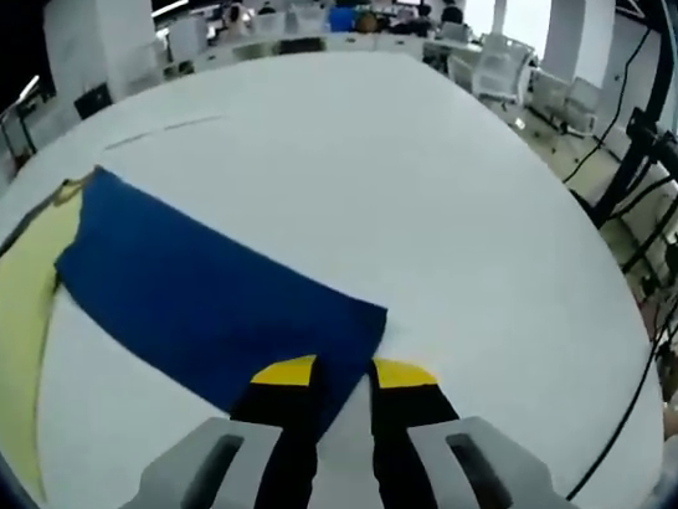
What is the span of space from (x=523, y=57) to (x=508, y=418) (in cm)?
218.8

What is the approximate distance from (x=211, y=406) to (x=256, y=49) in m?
3.058

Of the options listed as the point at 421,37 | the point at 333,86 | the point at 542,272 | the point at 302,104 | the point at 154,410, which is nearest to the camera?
the point at 154,410

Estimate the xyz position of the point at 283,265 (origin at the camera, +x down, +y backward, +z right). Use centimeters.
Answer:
(0.7, -16.0, -3.4)

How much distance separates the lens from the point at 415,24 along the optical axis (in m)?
1.540

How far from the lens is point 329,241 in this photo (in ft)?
0.562

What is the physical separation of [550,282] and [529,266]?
0.070 feet

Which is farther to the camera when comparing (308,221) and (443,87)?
(443,87)

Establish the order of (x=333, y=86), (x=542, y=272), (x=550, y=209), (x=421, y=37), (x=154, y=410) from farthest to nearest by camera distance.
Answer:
(x=421, y=37)
(x=333, y=86)
(x=550, y=209)
(x=542, y=272)
(x=154, y=410)

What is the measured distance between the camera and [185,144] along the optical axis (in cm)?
28.5

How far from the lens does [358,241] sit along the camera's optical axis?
17.1 centimetres

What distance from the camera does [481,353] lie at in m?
0.120

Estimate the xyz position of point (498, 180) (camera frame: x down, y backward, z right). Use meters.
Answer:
(-0.071, -0.216, 0.156)

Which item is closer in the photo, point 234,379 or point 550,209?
point 234,379

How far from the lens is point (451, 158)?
0.239 m

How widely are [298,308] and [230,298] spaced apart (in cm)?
4.1

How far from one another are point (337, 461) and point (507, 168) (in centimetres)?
29.6

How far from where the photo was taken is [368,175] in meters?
0.218

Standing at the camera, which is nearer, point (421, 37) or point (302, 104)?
point (302, 104)

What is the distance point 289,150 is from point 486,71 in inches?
75.65

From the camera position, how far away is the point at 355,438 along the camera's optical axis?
0.098m

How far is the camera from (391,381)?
0.087m

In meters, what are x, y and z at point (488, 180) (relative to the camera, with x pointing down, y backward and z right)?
(-0.070, -0.216, 0.143)
